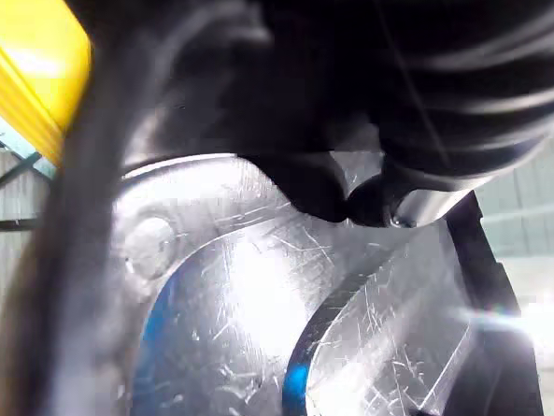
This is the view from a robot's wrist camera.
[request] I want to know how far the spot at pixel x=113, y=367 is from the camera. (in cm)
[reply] 13.6 cm
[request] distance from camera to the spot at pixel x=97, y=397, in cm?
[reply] 12.7 cm
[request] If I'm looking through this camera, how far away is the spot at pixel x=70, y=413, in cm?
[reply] 12.5 cm
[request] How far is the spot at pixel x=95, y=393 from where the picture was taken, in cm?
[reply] 12.9 cm
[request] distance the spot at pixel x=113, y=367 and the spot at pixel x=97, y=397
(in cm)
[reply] 1.3 cm
